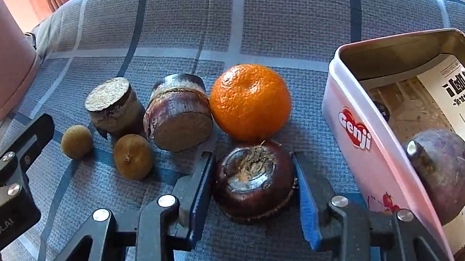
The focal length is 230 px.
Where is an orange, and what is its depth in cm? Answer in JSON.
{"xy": [249, 99], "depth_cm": 11.9}
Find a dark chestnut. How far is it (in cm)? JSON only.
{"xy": [253, 184], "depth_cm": 9.7}
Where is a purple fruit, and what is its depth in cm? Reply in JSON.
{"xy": [437, 169], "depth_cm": 6.7}
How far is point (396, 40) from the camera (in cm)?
12.6
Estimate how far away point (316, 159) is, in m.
0.129
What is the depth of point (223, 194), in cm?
9.9
